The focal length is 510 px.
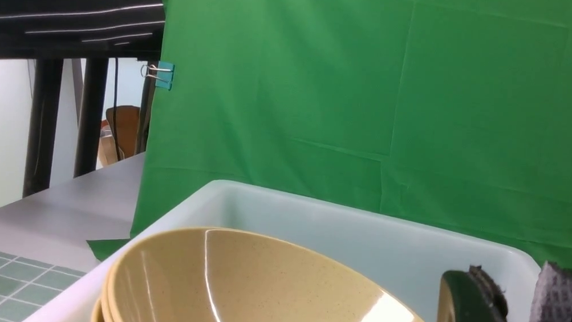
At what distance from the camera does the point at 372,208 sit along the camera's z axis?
0.673 meters

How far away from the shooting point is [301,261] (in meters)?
0.423

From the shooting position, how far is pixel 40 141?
1174 mm

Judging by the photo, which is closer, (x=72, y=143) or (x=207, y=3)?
(x=207, y=3)

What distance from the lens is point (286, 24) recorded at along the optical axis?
2.150 feet

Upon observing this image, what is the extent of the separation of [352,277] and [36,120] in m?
0.974

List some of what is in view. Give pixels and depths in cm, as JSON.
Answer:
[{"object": "teal binder clip", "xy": [163, 74], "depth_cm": 69.1}, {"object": "black stand", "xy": [59, 11], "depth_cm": 82.8}, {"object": "creased green cloth backdrop", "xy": [407, 108], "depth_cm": 64.7}]

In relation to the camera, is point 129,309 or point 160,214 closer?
point 129,309

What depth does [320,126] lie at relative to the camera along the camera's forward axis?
0.669 m

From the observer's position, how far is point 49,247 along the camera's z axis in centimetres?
73.3

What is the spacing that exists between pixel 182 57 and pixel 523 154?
1.485ft

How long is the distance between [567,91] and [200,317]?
1.688 feet

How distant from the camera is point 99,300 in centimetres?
30.5

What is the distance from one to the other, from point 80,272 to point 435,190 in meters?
0.470

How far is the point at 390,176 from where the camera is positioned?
663 millimetres

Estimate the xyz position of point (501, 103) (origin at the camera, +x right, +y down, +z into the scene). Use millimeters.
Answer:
(267, -71, 628)

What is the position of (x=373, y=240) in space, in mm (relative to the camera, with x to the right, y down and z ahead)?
(111, 100, 645)

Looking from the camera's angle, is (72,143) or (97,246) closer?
(97,246)
